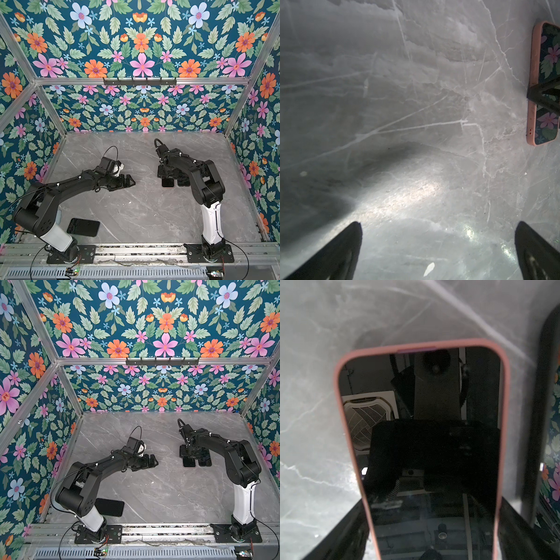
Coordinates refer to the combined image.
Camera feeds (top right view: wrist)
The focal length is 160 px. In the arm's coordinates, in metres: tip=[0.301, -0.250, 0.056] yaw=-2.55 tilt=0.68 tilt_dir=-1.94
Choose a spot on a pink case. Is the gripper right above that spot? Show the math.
Pink case: at (546, 48)
Spot straight below the gripper: (407, 201)
Gap right in the picture ≈ 0.184 m
Gap up in the picture ≈ 0.151 m
Picture right, in the arm's axes = (cos(yaw), sin(yaw)) = (cos(-2.55), sin(-2.55)) = (-0.830, -0.558)
Picture up, in the arm's axes = (-sin(yaw), cos(yaw)) = (0.558, -0.830)
Move = gap right × picture right + gap up × picture up = 0.184 × (-0.830, -0.558) + 0.151 × (0.558, -0.830) = (-0.068, -0.228) m
Target = tip + move = (0.301, -0.250) + (-0.068, -0.228) = (0.233, -0.478) m
Distance to move = √((-0.068)² + (-0.228)²) = 0.238 m
Lined up (within 0.02 m)? 0.238 ≥ 0.02, so no
